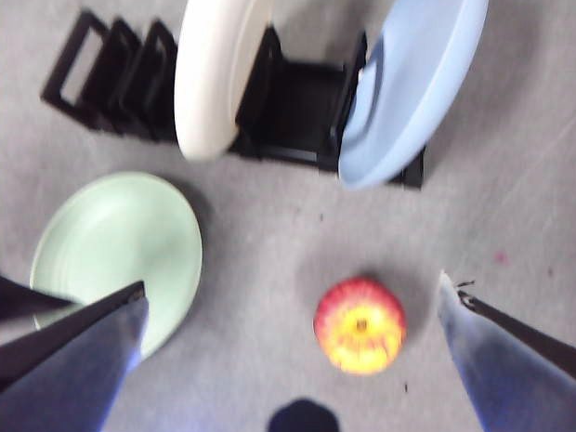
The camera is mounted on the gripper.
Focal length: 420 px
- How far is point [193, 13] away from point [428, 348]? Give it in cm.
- About 30.5 cm apart.
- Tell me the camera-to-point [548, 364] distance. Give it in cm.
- Around 8.4 cm.
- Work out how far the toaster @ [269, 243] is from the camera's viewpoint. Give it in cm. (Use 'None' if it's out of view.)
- None
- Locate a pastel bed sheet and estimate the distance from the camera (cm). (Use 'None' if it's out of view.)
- None
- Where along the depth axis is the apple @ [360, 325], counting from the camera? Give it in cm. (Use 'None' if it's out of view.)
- Roughly 30.6 cm.
